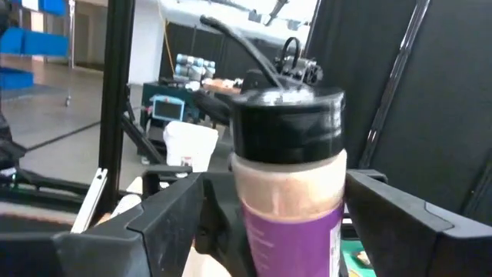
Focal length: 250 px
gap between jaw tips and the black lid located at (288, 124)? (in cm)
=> 3.9
